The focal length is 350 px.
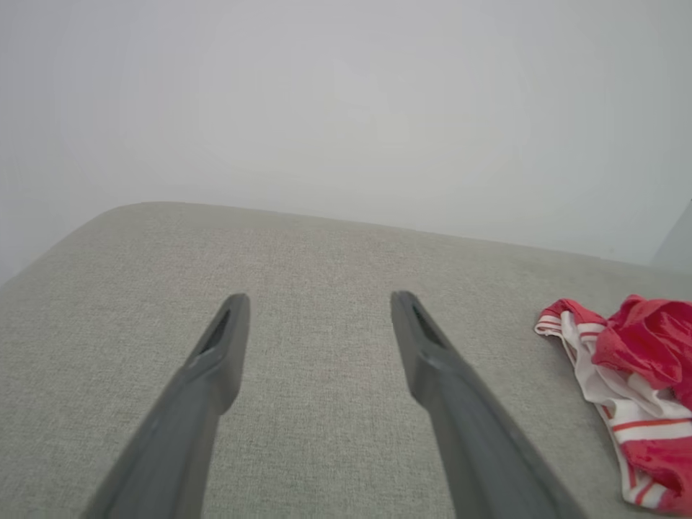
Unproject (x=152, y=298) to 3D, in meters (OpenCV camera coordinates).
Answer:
(-0.169, 0.034, 0.296)

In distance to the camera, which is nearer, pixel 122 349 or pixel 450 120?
pixel 122 349

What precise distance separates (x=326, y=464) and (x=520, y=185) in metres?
0.623

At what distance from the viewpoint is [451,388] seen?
0.072 m

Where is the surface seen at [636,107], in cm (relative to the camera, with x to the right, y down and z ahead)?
(49.8, -26.2, 60.4)

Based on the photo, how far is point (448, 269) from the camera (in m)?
0.368

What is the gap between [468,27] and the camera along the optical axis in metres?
0.513

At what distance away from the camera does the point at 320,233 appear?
41.6cm

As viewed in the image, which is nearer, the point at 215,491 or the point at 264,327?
the point at 215,491

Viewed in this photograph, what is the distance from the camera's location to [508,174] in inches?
25.61

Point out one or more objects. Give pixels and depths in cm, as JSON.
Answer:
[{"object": "garment", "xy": [669, 389], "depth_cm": 25.3}]

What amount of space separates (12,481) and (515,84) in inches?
28.43

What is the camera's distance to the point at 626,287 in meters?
0.373

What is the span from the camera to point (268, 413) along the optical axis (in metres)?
0.224

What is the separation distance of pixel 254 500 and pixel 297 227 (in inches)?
11.52

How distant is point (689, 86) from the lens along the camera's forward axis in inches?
23.26

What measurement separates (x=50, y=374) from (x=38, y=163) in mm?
523

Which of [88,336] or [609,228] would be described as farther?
[609,228]
